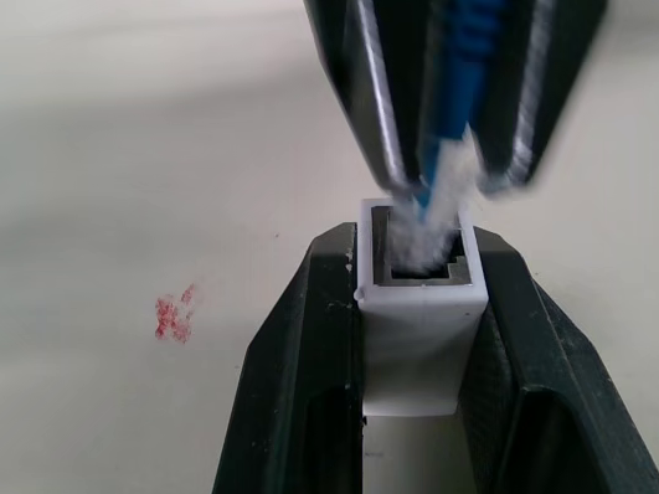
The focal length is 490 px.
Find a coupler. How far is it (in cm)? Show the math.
Location: (416, 332)
Endpoints: (358, 306), (482, 312)
Size in the image = √((482 − 358)² + (312 − 306)²) = 124 px
Real size ≈ 1.8 cm
Distance from the camera = focal length × real size ÷ size in the image = 490 × 1.8 ÷ 124 = 7.1 cm
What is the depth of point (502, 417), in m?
0.06
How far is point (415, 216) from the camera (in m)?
0.07
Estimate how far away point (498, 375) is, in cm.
6.3
